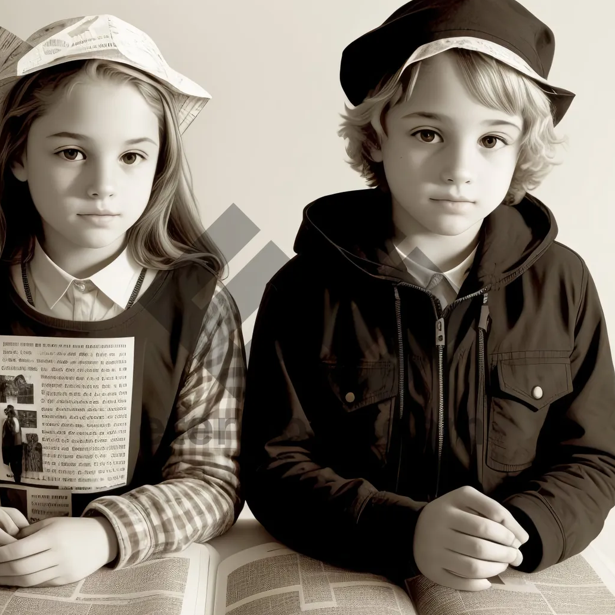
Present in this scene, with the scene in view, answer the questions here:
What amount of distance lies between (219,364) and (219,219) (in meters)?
0.35

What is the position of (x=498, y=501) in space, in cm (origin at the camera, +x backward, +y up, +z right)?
(-103, -25, 25)

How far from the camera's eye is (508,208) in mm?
1111

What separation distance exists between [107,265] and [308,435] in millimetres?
356

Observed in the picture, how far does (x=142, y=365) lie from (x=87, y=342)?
8cm

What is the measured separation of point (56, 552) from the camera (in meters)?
0.91

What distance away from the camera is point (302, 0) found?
1308 mm

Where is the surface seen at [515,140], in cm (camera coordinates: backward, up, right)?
(-98, 21, 26)

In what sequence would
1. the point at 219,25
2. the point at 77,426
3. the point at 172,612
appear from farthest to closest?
the point at 219,25
the point at 77,426
the point at 172,612

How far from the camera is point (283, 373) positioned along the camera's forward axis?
1.05 metres

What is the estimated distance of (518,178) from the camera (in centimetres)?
109

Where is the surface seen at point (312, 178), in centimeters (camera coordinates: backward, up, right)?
(-137, 22, 1)

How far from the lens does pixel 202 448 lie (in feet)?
3.53

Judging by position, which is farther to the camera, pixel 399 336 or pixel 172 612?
pixel 399 336

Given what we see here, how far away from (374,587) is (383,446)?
185 millimetres

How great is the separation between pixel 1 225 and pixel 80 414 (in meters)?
0.29

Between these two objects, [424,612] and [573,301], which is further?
[573,301]

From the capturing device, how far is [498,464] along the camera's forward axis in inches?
41.2

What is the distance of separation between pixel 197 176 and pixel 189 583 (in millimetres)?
700

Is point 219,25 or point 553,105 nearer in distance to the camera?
point 553,105

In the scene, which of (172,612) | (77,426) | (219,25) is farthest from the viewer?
(219,25)

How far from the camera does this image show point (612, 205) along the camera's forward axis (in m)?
1.43

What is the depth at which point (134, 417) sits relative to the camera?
1050mm
